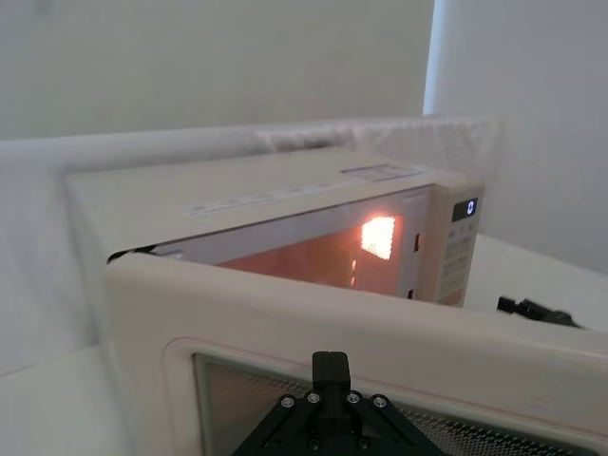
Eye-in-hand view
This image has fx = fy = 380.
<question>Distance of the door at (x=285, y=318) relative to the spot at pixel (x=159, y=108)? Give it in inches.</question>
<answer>20.8 in</answer>
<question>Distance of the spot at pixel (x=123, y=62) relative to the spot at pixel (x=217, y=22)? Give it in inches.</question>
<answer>6.6 in</answer>
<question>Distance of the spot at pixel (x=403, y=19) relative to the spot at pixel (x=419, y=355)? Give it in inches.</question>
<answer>37.0 in</answer>
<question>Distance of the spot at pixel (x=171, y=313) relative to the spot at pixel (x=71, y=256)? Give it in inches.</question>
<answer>14.0 in</answer>
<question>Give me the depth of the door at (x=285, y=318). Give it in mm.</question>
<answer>191 mm</answer>
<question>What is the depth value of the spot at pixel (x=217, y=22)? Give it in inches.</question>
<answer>24.4 in</answer>
